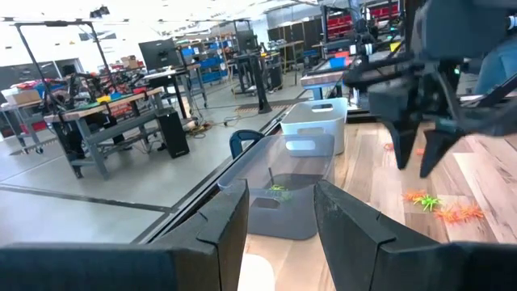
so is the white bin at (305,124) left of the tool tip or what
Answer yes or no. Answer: no
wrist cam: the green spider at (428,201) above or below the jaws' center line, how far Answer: In the gripper's frame, the green spider at (428,201) sits relative to its pointing line, up or down, at 14.1 cm down.
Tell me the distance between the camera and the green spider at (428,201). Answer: The picture puts the green spider at (428,201) at a depth of 36.7 cm.
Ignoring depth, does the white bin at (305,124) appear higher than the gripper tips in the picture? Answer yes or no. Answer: Yes.
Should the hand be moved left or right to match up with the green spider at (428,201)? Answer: To center on the green spider at (428,201), the arm must translate right.
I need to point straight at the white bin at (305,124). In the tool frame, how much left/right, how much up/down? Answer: The alignment correction needed for the white bin at (305,124) in the gripper's own frame is 8.2 cm right and 8.4 cm down.
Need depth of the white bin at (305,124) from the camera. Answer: The white bin at (305,124) lies at roughly 54.5 cm from the camera.
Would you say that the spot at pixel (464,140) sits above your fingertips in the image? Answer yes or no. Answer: Yes.
